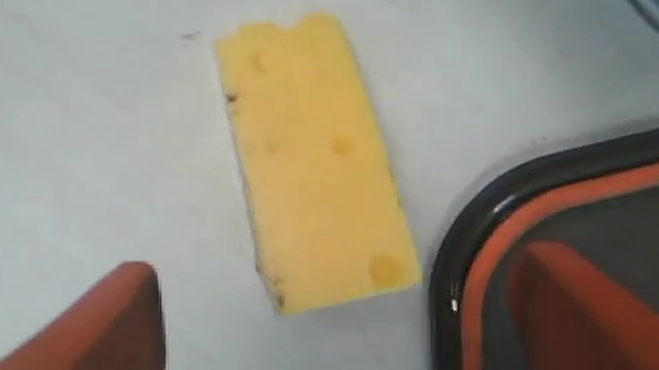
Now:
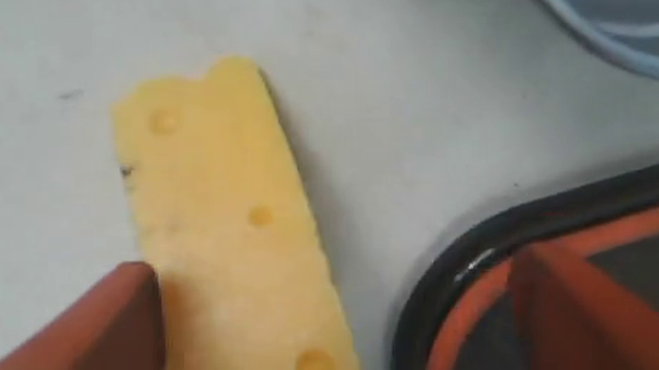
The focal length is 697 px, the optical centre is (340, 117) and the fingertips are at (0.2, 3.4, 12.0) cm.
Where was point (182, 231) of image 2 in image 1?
[278, 152]
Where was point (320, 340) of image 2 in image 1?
[390, 249]
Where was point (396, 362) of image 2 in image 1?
[437, 279]
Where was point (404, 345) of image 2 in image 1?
[445, 265]
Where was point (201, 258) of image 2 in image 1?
[294, 175]
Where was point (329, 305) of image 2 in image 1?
[397, 224]
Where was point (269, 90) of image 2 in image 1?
[350, 43]
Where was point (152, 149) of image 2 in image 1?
[252, 82]
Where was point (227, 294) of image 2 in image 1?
[314, 205]
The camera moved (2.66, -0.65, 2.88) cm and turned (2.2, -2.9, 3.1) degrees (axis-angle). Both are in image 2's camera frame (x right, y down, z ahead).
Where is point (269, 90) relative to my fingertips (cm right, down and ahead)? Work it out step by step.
Same point in image 1: (350, 43)
Lens distortion: small
With the camera's turn undone = (350, 43) rotated by (-2.2, 2.9, -3.1) degrees = (382, 68)
Shift in x = 382 − 269 = 113 px
Pixels from centre = 382 − 340 = 42 px
Depth = (focal length × move right − pixels from centre × move ahead) / shift = (697 × 2.66 − 42 × 2.88) / 113 = (1854.02 − 120.96) / 113 = 1733.06 / 113 = 15.3 cm
Right of the camera = (x − centre x) × depth / focal length = (269 − 340) × 15.3 / 697 = -1.6 cm
Down from the camera = (y − centre y) × depth / focal length = (90 − 117) × 15.3 / 697 = -0.6 cm
Offset = (right, down, depth) − fingertips = (-1.6, -0.6, 15.3) − (0.2, 3.4, 12.0) = (-1.8, -4.0, 3.3) cm
Between the fingers? no
